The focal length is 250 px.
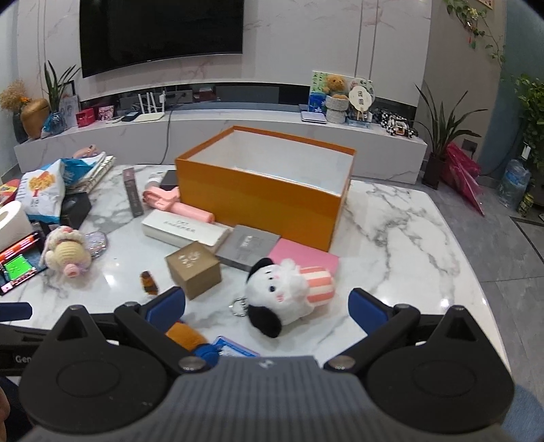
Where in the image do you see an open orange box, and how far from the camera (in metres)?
[265, 201], 0.410 metres

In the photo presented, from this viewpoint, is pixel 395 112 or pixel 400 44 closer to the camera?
pixel 400 44

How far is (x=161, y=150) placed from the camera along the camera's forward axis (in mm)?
1505

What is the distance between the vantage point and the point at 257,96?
5.069 feet

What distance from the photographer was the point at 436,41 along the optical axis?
1.060 m

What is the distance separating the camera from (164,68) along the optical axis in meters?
1.369

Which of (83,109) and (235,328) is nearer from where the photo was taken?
(235,328)

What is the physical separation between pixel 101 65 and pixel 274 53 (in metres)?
1.215

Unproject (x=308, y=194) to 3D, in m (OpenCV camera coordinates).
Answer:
(0.059, -0.051, 0.370)

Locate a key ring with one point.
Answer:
(289, 295)

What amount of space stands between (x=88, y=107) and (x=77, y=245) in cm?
194.8

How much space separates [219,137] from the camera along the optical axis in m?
0.549

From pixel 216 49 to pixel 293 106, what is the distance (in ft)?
2.171

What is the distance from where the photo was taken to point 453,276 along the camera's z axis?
0.390 meters

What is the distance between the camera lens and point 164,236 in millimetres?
430

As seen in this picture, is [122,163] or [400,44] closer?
[400,44]

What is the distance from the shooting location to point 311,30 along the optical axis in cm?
118.5

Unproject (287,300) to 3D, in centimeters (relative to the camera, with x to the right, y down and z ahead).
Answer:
(2.3, 8.2, 28.5)

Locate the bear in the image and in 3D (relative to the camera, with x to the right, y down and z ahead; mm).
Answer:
(185, 334), at (-90, 114, 250)

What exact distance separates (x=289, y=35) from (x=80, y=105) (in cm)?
171.5

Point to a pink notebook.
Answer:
(306,258)
